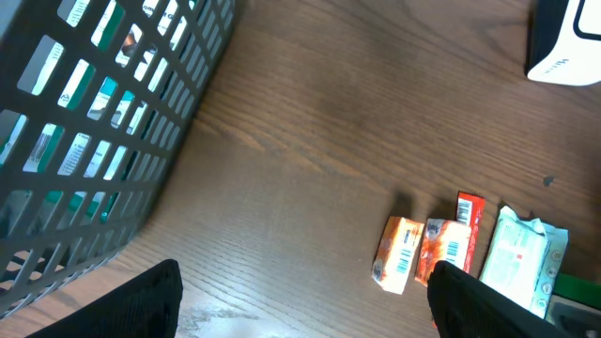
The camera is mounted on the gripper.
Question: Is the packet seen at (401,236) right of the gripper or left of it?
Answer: It's right for the packet seen at (401,236).

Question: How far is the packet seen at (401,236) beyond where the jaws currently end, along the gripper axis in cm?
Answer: 17.6 centimeters more.

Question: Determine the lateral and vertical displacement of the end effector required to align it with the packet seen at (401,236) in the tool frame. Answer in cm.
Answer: Go 10.0 centimeters to the right and 12.4 centimeters down.

